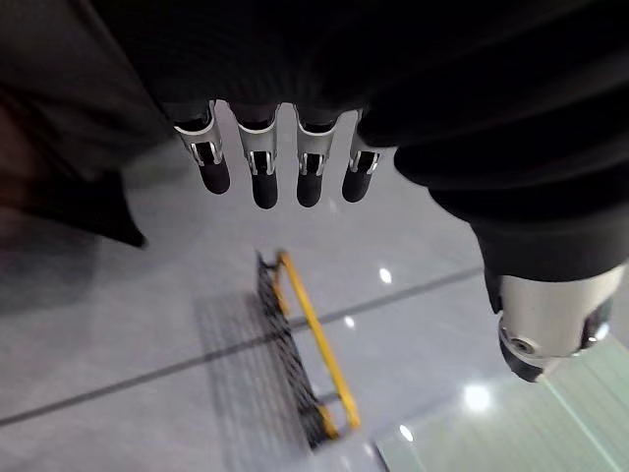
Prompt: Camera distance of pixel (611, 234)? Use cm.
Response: Looks like 9.5 centimeters.

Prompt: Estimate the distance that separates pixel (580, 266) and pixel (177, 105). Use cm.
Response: About 15.1 centimeters apart.

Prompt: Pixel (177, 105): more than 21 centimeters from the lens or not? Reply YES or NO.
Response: NO

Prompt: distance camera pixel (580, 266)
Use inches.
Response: Approximately 4.3 inches.

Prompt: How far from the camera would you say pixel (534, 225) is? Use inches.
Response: The depth is 2.7 inches.

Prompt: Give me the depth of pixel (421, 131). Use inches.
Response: I'd estimate 2.5 inches.

